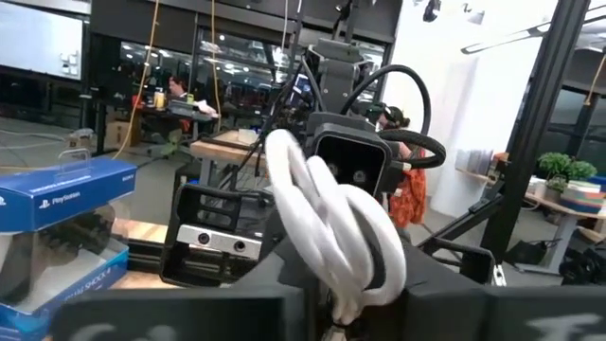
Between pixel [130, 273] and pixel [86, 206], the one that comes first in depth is pixel [86, 206].
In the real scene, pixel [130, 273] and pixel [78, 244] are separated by 5.5 inches, point to point.
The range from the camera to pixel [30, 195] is 11.9 inches.
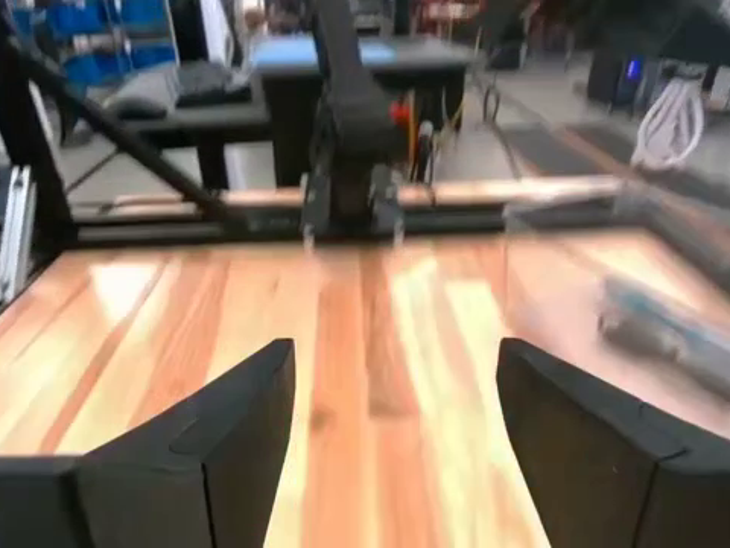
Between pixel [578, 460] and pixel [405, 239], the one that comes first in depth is pixel [578, 460].
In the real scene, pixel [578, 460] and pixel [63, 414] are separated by 15.5 inches, point to point.
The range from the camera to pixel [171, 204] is 26.1 inches.
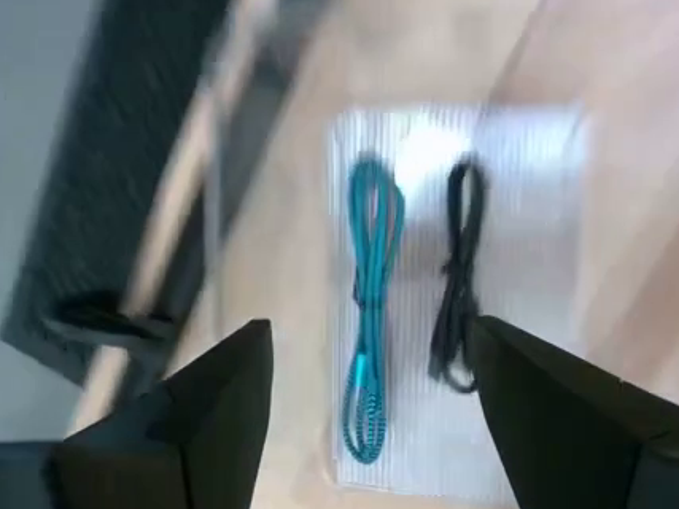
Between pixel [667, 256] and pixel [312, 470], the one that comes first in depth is pixel [667, 256].
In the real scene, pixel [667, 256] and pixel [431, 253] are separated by 4.2 inches, point to point.
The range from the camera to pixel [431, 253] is 10.3 inches.
